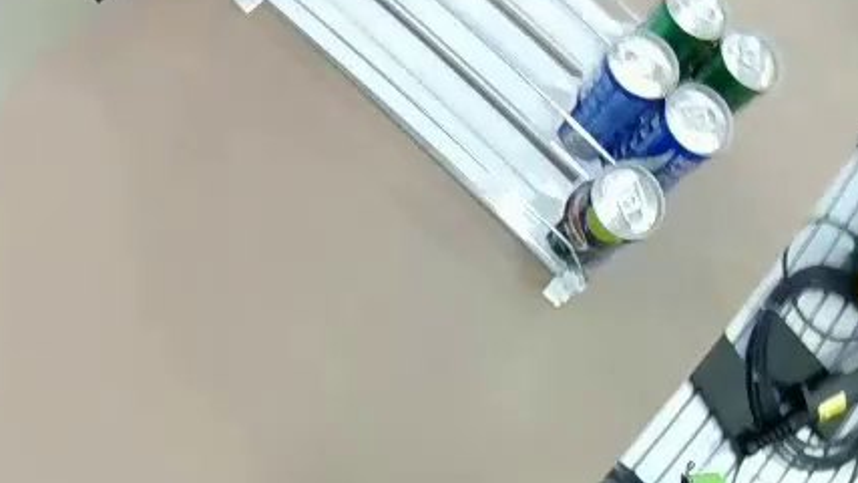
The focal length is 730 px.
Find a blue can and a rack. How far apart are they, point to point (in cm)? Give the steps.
Blue can: at (678, 137), depth ≈ 45.9 cm
Rack: at (473, 41), depth ≈ 59.6 cm
Gap across the image ≈ 17.0 cm
Depth gap = 59.6 - 45.9 = 13.7 cm
Distance = sqrt(gap across the image^2 + depth gap^2) = sqrt(17.0^2 + 13.7^2) = 21.8 cm
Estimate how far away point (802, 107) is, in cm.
63.5
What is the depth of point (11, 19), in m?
1.456
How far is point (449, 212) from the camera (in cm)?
58.1
